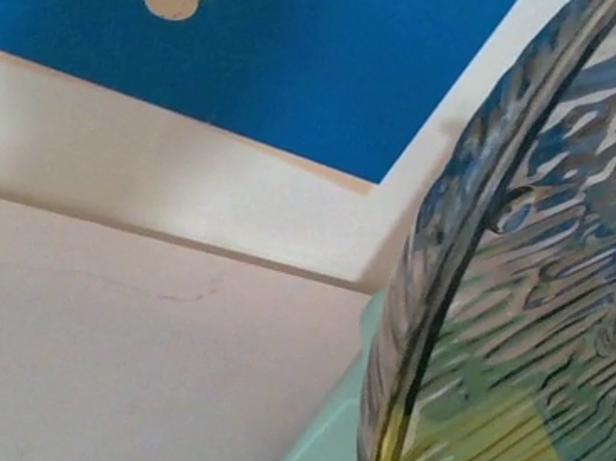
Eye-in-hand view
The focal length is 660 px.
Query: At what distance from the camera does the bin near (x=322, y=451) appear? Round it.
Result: 0.42 meters
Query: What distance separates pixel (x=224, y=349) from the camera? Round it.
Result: 0.56 meters
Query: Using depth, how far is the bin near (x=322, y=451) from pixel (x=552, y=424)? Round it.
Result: 0.32 meters
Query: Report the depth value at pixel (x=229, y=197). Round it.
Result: 0.61 meters
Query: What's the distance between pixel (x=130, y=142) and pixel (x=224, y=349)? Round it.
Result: 0.19 meters
